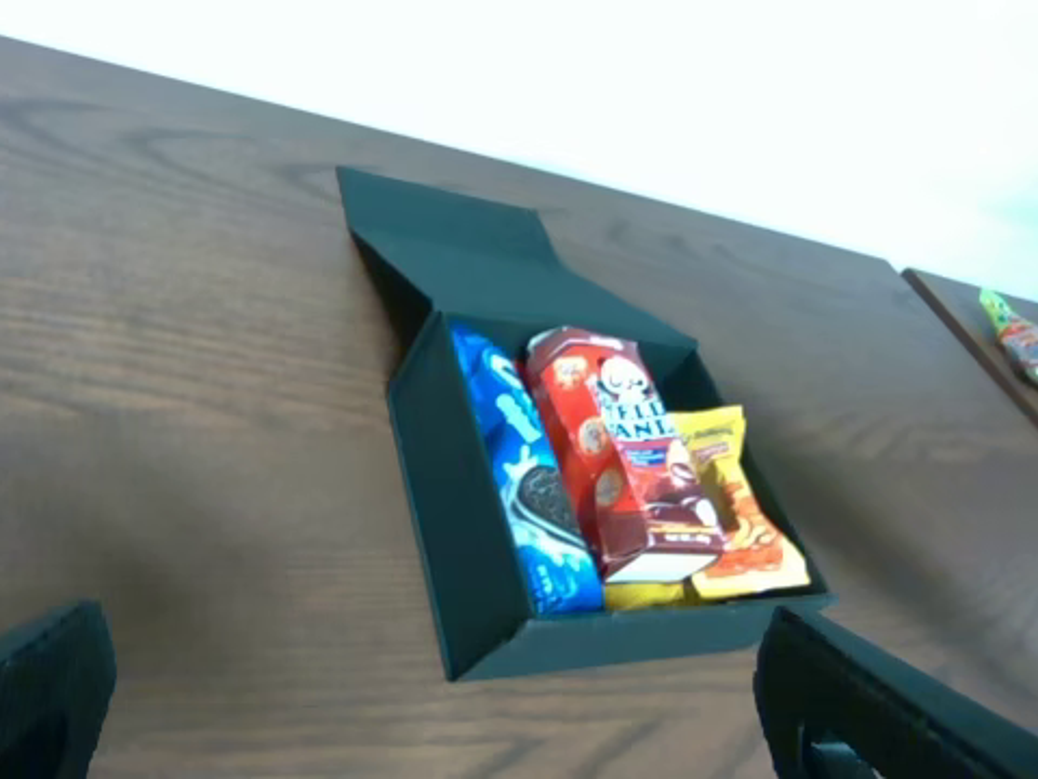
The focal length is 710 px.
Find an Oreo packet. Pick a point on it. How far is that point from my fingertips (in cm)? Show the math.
Where the fingertips would meet: at (422, 638), depth ≈ 9.5 cm
Oreo packet: at (550, 548), depth ≈ 30.9 cm
Ahead = object depth − fingertip depth = 30.9 − 9.5 = 21.4 cm
Right of the fingertips ≈ 5.4 cm
Down from the fingertips ≈ 3.6 cm
Distance = √(ahead² + right² + down²) = √(21.4² + 5.4² + 3.6²) = 22.4 cm
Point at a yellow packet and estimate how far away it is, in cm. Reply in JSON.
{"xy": [757, 565], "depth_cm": 37.1}
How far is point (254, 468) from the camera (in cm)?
37.5
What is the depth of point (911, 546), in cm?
57.9
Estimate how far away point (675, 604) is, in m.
0.378
